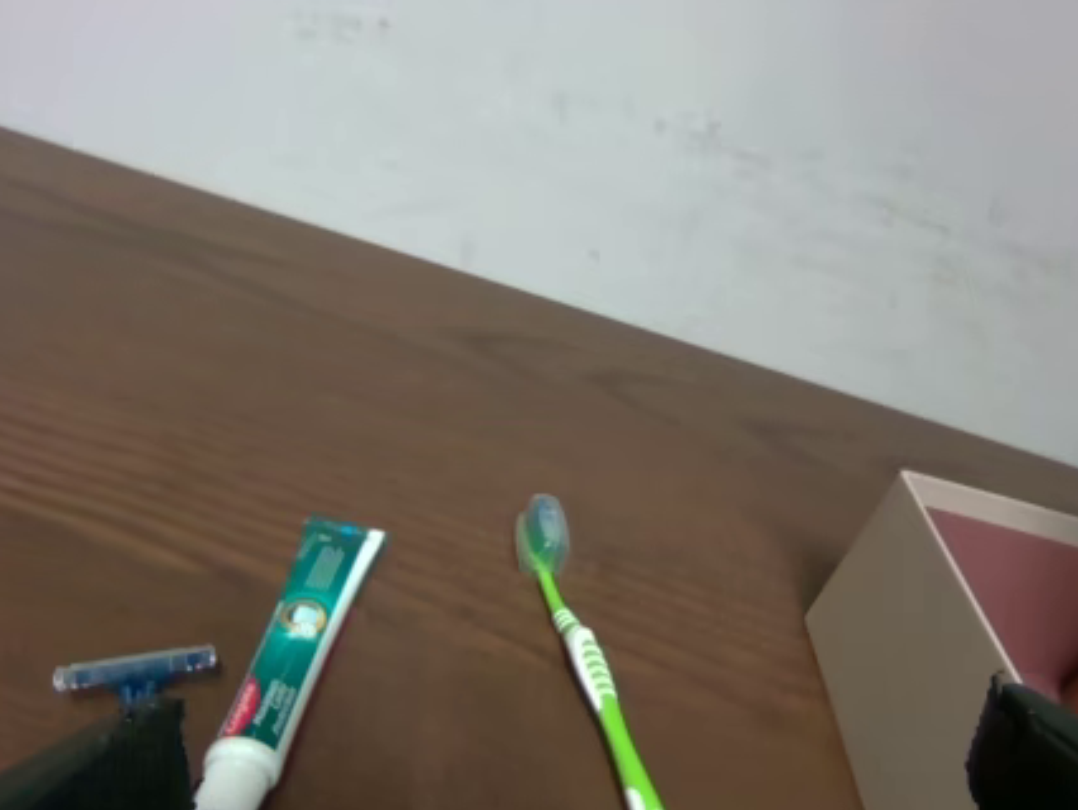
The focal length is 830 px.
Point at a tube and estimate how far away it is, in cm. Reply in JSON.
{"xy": [337, 553], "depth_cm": 32.9}
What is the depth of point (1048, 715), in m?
0.081
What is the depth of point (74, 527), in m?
0.309
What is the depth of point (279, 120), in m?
0.565
